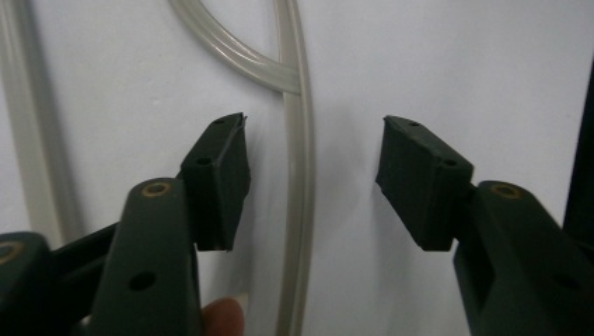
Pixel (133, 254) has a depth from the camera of 2.1 in.
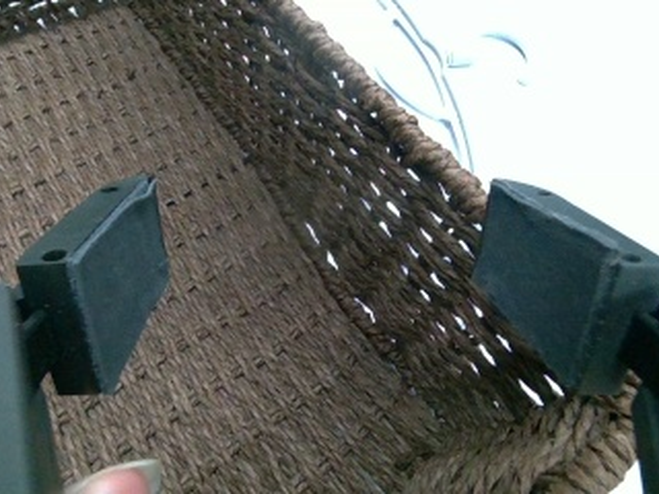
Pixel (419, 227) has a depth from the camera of 6.2 in.
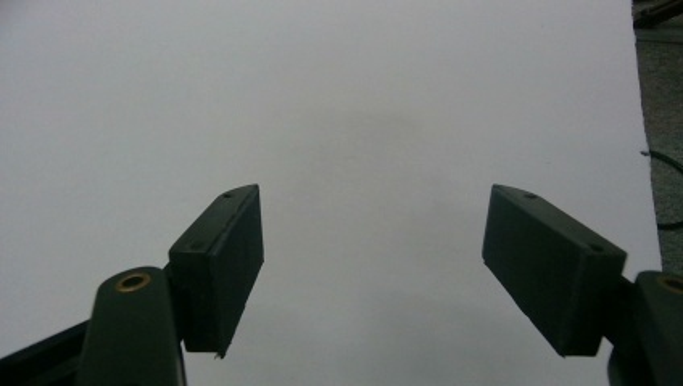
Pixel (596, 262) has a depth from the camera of 2.5 in.
